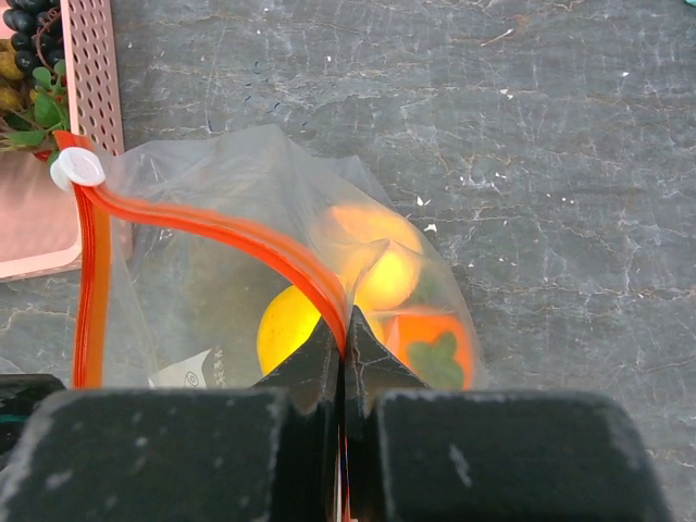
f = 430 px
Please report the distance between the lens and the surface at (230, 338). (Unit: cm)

35.8 centimetres.

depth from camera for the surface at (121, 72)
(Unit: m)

0.394 metres.

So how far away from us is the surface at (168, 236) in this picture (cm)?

37.1 centimetres.

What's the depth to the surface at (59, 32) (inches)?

13.8 inches.

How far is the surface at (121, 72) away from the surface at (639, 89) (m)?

0.476 metres.

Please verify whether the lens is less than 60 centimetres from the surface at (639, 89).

Yes.

